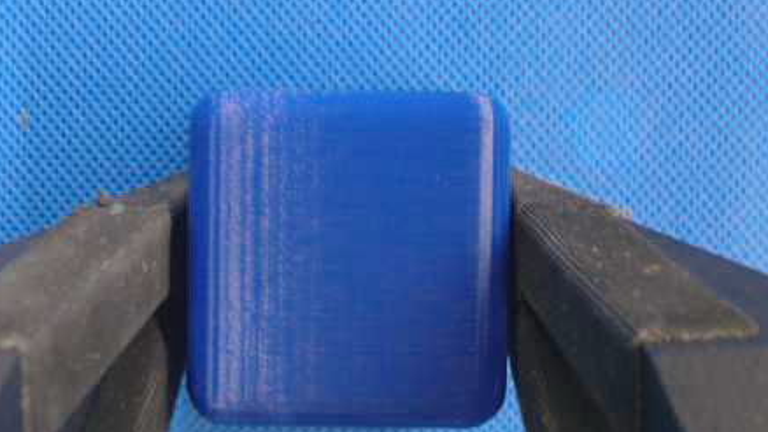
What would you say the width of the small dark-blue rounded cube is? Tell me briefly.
I'd estimate 38 mm.
